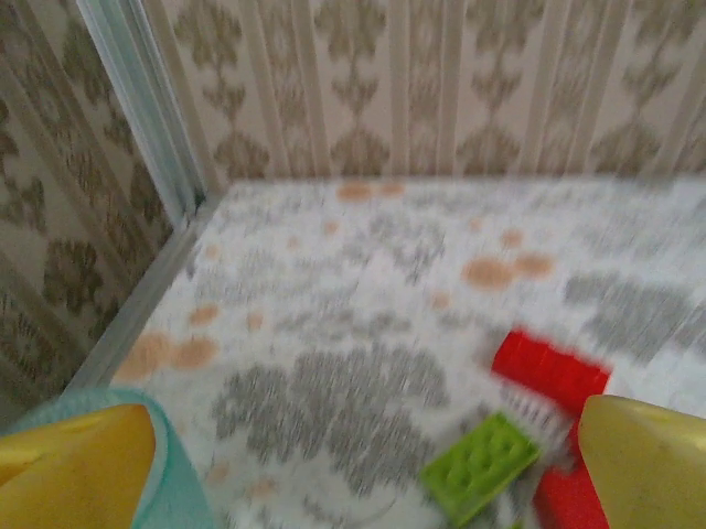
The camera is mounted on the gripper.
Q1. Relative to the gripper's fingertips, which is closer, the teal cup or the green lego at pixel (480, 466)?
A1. the teal cup

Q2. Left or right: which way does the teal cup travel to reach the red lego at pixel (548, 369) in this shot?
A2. right

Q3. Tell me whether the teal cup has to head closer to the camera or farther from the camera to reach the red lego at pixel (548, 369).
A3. farther

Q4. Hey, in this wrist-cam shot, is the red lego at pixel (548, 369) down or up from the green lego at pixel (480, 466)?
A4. up

